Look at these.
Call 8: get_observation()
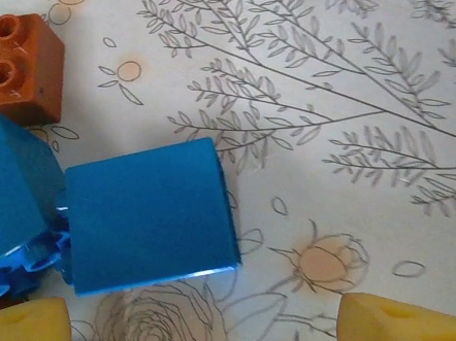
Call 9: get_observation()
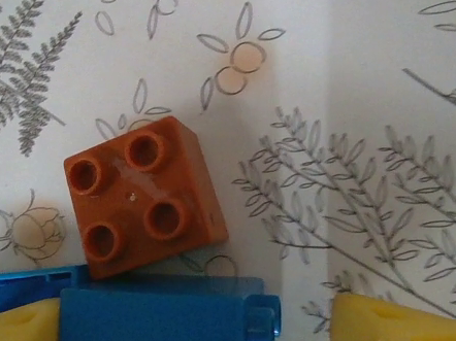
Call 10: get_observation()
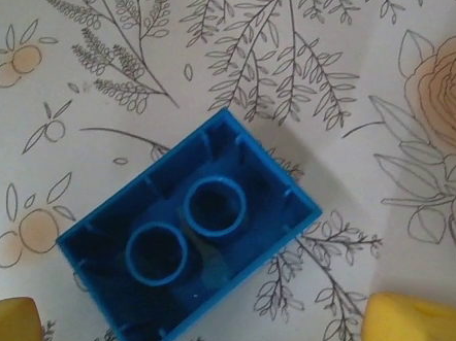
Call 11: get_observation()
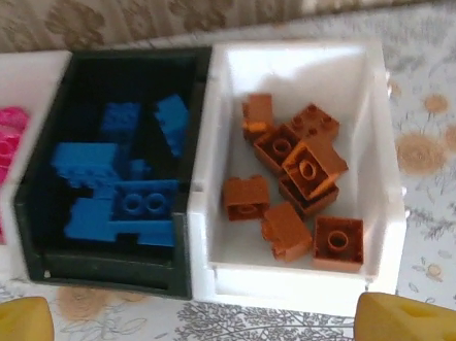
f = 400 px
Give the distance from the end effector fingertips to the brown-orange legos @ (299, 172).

It's 21.2 centimetres.

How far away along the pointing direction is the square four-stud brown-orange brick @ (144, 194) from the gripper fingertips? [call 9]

Around 1.3 centimetres to go.

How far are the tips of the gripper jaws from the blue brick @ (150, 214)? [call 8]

Around 2.7 centimetres to the blue brick @ (150, 214).

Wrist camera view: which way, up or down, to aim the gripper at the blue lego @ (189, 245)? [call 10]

The answer is up.

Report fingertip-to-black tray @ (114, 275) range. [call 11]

Approximately 19.4 centimetres.

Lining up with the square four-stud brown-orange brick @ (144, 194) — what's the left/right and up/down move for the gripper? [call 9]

I'd say 1.4 centimetres left and 2.5 centimetres up.

